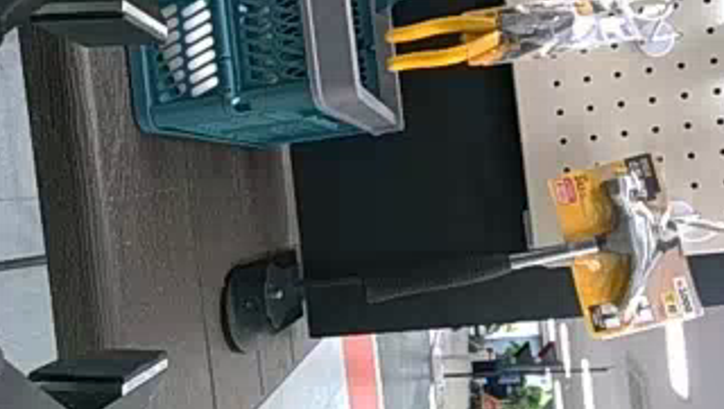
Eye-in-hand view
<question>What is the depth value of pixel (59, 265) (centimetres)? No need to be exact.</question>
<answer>~29 cm</answer>
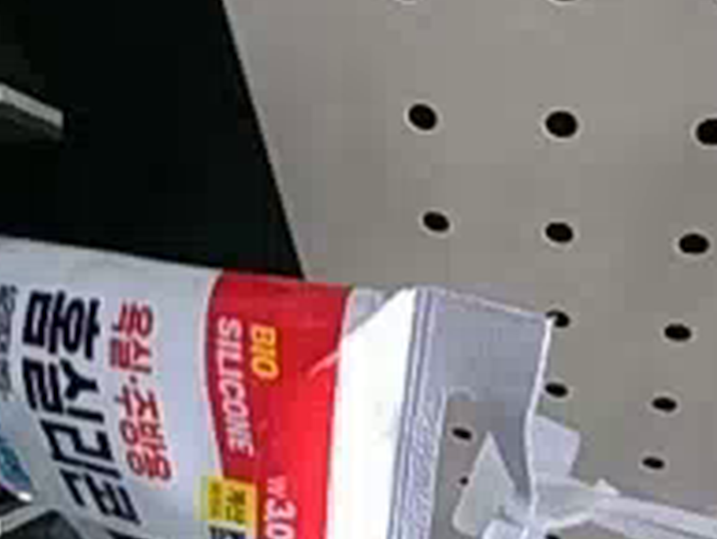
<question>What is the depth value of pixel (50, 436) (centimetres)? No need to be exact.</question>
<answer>~12 cm</answer>
